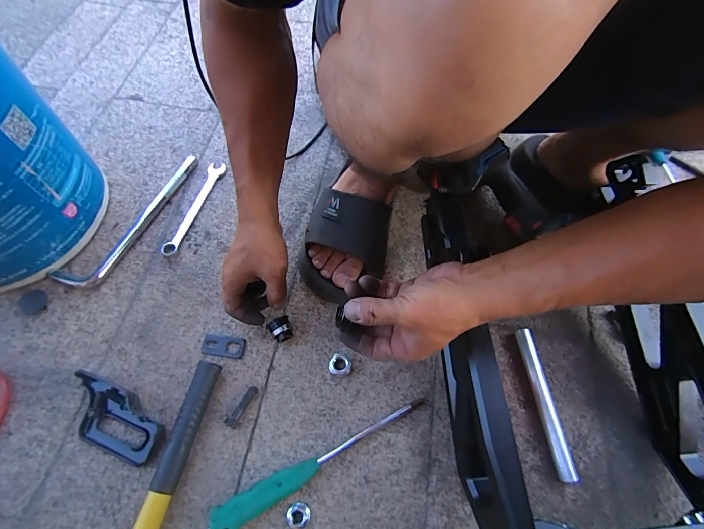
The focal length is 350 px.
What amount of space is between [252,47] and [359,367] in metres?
0.365

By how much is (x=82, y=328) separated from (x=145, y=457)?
18.4 centimetres

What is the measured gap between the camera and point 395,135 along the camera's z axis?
183 millimetres

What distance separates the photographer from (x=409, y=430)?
1.335 feet

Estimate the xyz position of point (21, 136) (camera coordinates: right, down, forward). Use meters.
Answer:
(-0.347, -0.134, 0.370)

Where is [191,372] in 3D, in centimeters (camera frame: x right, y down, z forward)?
(-19.4, 13.0, 42.6)

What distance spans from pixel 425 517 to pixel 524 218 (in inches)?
15.07

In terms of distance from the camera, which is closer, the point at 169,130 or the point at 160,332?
the point at 160,332

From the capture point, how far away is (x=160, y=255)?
0.494 meters

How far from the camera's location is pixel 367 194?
0.460 meters

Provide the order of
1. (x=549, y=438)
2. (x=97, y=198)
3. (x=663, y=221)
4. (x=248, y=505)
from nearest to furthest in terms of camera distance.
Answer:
(x=663, y=221) → (x=248, y=505) → (x=549, y=438) → (x=97, y=198)

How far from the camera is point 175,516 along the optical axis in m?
0.362

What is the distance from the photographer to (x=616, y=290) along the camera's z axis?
239mm

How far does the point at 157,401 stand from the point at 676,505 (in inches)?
23.01

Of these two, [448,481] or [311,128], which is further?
[311,128]

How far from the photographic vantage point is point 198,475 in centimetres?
38.0

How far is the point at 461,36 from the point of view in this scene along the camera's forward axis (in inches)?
5.28

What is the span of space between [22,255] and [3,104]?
0.565ft

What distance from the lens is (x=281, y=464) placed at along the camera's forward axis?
0.387 meters

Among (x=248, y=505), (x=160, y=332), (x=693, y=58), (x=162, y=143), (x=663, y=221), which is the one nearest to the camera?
(x=663, y=221)

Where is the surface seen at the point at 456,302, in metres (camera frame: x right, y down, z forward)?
(0.082, 0.029, 0.276)

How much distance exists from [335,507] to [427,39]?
418 mm

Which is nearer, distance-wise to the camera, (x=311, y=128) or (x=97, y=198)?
(x=97, y=198)
